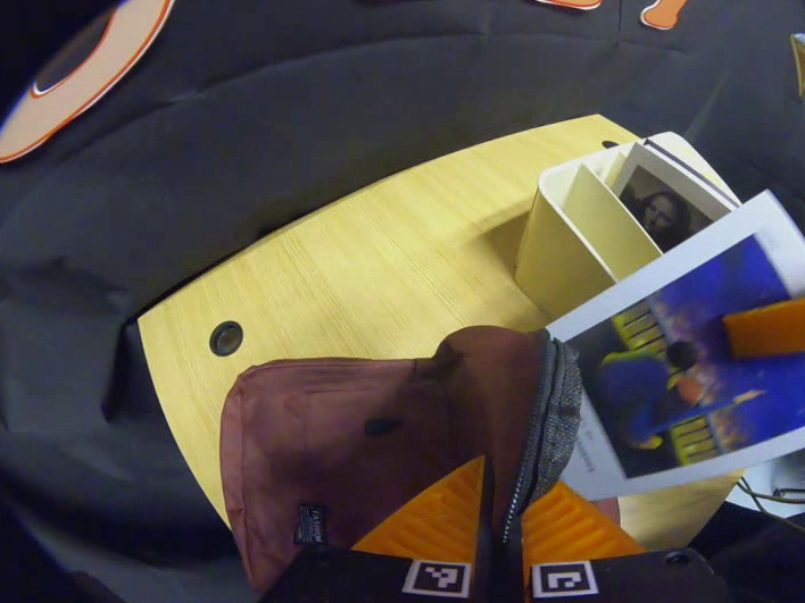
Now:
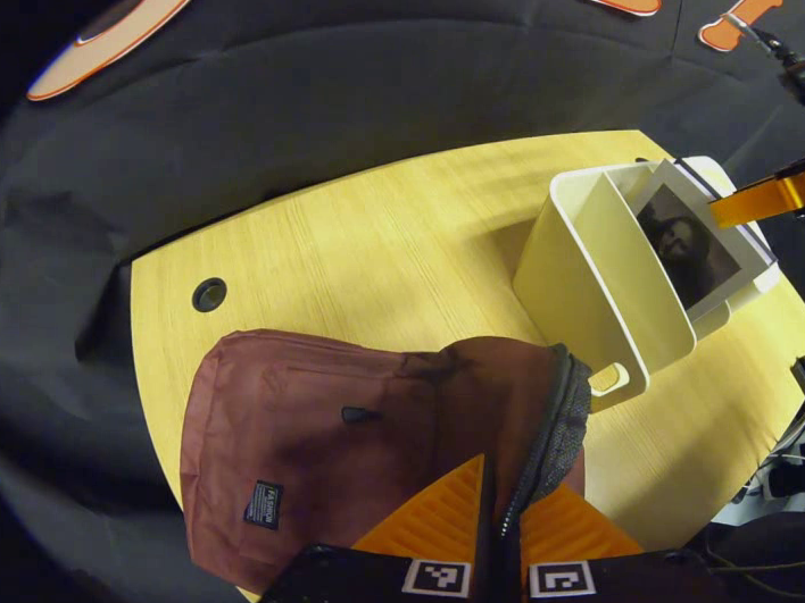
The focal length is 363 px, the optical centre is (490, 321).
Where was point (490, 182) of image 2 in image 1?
[472, 186]
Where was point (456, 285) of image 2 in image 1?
[463, 288]
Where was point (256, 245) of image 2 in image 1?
[261, 283]
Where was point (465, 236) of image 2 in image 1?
[461, 241]
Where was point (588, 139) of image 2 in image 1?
[555, 130]
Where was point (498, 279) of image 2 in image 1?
[501, 276]
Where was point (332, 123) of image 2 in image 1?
[315, 152]
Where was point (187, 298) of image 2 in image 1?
[204, 345]
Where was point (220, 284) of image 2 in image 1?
[234, 326]
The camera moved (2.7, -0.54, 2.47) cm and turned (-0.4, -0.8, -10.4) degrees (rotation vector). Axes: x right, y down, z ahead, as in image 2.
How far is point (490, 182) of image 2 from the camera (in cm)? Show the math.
Match in image 1: (472, 186)
Lens distortion: too large to triangulate
Depth by eye: about 59.3 cm
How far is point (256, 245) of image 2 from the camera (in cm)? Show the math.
Match in image 1: (261, 283)
Lens distortion: too large to triangulate
Depth by eye: about 45.7 cm
